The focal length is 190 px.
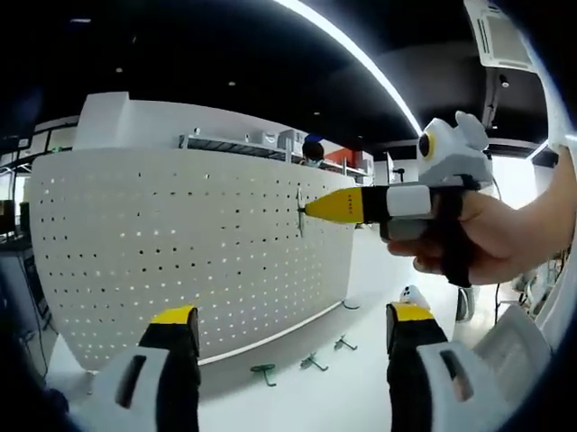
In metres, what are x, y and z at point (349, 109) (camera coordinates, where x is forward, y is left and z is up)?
(2.903, -1.051, 1.990)

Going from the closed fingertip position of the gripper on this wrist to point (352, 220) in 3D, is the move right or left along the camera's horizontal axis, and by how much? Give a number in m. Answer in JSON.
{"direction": "right", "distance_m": 0.048}

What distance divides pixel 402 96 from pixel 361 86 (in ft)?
2.610

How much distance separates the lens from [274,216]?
13.41 inches

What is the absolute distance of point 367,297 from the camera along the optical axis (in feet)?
1.797

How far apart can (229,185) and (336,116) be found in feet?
11.772

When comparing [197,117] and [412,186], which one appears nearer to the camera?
[412,186]

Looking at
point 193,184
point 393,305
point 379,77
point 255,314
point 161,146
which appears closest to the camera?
point 393,305

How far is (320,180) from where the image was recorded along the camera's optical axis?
414 millimetres

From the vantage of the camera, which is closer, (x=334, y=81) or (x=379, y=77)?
(x=379, y=77)

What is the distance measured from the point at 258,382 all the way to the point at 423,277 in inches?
29.46

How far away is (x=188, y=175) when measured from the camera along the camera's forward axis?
0.236 metres

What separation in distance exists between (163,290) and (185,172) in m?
0.174

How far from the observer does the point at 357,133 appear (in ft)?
12.567

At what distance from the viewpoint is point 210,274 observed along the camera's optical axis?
0.270m

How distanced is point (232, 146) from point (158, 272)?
251.6cm

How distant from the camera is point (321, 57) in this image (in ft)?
5.557

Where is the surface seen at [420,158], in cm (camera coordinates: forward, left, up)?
(15.7, -13.4, 6.3)

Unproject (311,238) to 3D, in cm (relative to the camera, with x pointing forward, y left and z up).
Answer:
(41.0, -4.4, -4.1)

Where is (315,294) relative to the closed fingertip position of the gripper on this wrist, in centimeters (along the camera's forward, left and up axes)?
(31.8, -6.4, -13.4)

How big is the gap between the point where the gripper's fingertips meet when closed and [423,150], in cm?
17.9

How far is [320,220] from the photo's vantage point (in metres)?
0.425

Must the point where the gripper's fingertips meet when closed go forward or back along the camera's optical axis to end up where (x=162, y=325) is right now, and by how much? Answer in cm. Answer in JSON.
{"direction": "back", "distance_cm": 5.6}

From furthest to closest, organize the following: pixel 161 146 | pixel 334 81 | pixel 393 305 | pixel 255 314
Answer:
1. pixel 334 81
2. pixel 161 146
3. pixel 255 314
4. pixel 393 305

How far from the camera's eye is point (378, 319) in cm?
41.7

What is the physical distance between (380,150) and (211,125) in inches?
170.83

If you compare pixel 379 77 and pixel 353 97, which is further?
pixel 353 97
